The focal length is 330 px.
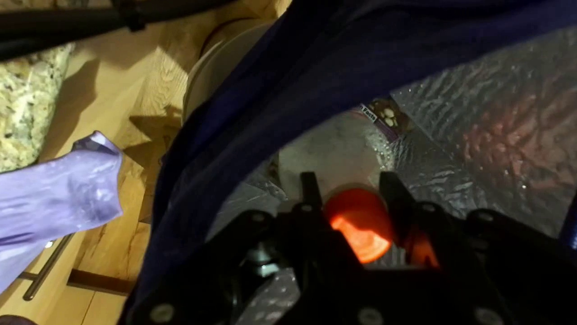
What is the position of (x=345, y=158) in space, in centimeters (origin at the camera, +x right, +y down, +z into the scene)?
(2.9, -0.2, 17.5)

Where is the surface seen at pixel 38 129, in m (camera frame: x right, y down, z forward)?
(-0.170, -0.023, 0.223)

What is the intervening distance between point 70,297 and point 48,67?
1175mm

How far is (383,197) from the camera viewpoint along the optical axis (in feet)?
0.517

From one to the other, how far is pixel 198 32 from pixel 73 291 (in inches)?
37.55

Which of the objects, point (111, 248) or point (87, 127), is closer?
point (87, 127)

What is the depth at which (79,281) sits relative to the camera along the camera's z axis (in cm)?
118.6

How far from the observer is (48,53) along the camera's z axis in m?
0.203

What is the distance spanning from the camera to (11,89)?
20.3 cm

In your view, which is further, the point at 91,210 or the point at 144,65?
the point at 144,65

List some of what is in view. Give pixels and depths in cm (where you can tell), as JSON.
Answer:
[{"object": "blue bag", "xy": [243, 136]}, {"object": "Coca-Cola bottle", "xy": [360, 209], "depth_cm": 14.4}]

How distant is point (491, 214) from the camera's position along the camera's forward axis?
121 millimetres

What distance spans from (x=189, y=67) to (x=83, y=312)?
857mm

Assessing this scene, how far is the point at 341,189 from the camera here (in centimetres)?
15.6

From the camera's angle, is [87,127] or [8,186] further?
[87,127]

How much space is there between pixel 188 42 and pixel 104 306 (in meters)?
0.922

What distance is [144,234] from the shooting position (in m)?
1.215

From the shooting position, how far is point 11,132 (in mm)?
212
